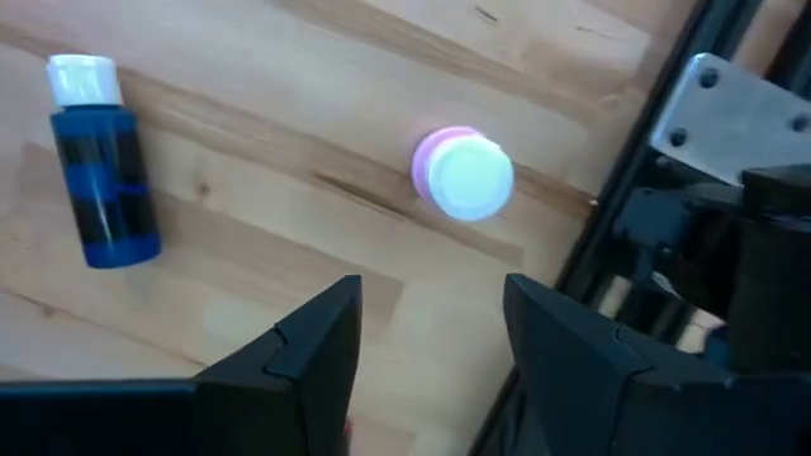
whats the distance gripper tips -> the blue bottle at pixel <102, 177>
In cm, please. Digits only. 17.7
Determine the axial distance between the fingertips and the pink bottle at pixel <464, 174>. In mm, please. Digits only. 29
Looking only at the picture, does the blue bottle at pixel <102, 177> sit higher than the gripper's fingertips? yes
